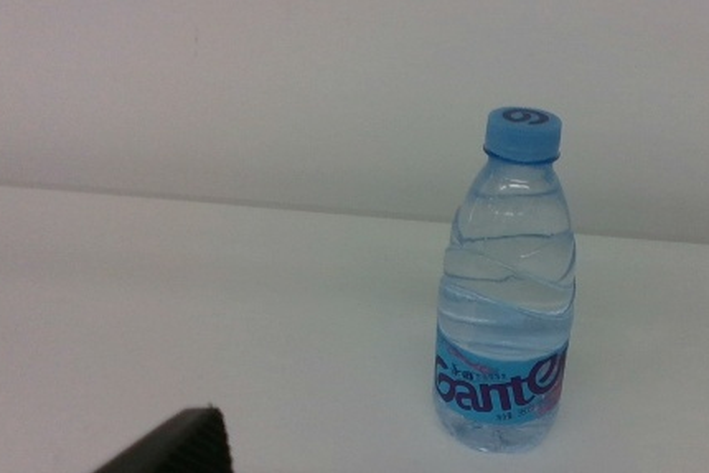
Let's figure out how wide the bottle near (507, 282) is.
I'd say 2.4 in.
